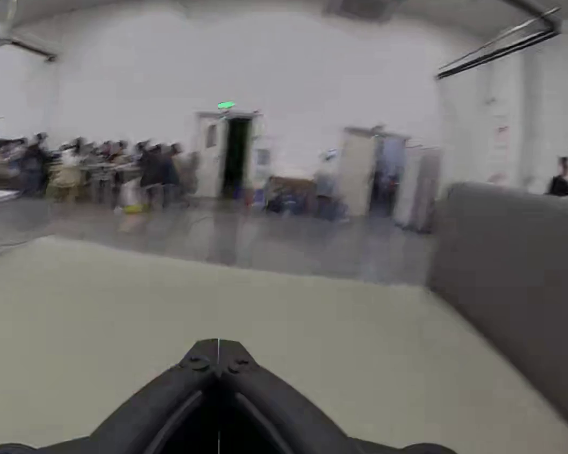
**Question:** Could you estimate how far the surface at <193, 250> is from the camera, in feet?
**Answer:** Roughly 10.7 feet from the viewpoint.

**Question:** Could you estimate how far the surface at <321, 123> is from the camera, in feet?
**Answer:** Roughly 23.1 feet from the viewpoint.

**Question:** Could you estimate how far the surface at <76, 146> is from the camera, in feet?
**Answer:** Roughly 14.5 feet from the viewpoint.

